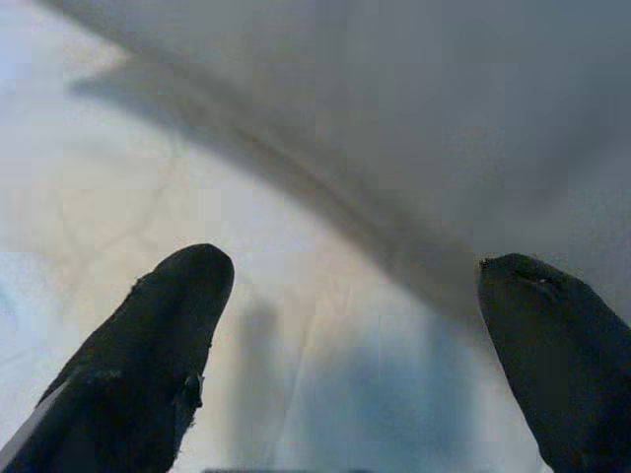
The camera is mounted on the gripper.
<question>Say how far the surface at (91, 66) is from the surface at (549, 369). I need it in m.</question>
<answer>0.281 metres</answer>
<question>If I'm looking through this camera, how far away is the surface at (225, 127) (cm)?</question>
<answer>22.2 centimetres</answer>
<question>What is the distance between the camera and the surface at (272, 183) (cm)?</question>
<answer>20.8 centimetres</answer>
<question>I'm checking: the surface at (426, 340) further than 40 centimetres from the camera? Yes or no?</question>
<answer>No</answer>
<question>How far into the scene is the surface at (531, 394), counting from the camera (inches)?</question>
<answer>3.1 inches</answer>
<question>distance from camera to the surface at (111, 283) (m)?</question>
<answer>0.191 metres</answer>
